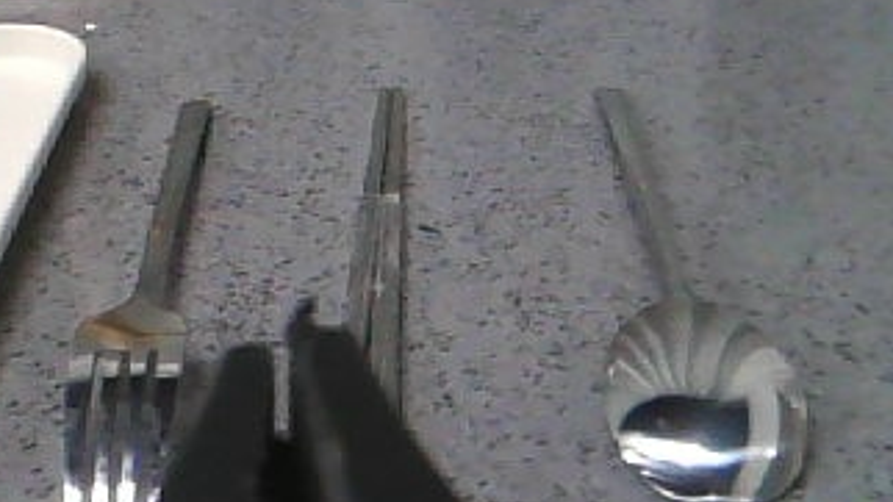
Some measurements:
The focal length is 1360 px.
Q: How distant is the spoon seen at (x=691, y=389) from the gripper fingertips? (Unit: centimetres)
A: 17.2cm
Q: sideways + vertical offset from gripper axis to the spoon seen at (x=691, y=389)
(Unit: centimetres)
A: 7.9cm right, 8.1cm down
